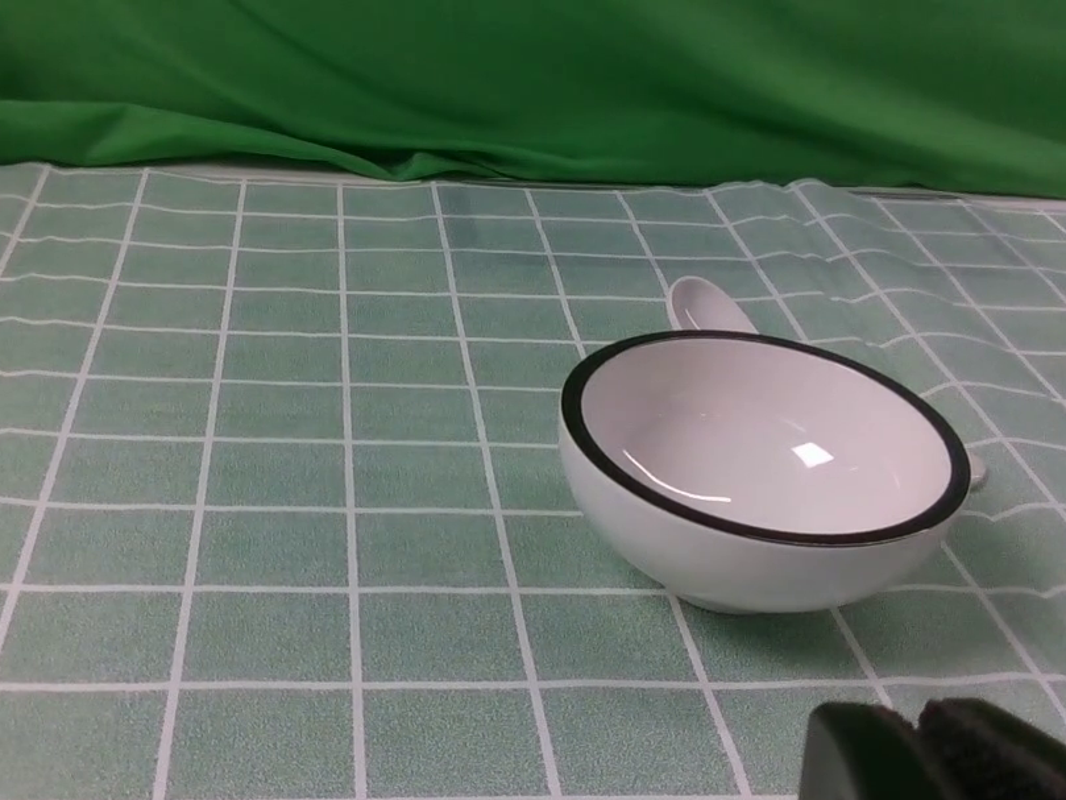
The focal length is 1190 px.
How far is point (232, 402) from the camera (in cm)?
43.5
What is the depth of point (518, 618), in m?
0.35
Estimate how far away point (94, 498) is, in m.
0.38
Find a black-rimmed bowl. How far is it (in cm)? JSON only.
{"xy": [758, 468], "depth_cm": 37.8}
